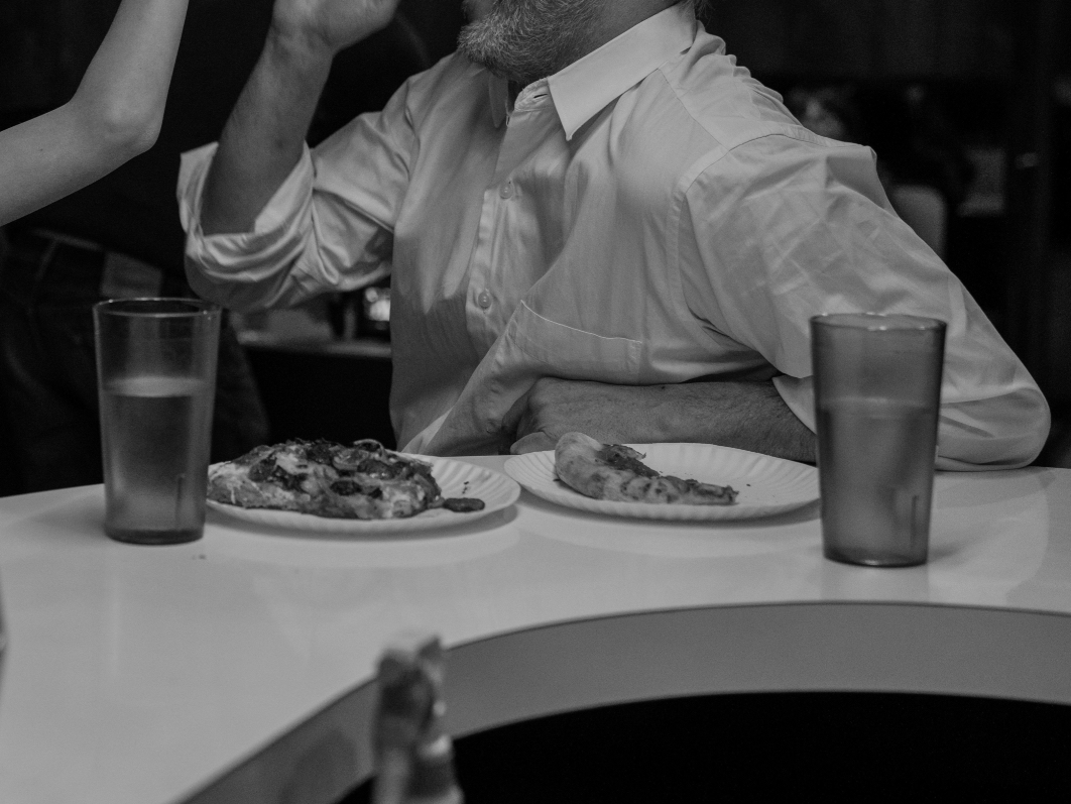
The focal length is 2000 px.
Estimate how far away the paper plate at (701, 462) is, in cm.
147.3
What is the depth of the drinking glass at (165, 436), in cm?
125.7
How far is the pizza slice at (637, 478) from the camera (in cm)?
140.8
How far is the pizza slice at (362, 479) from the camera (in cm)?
136.2
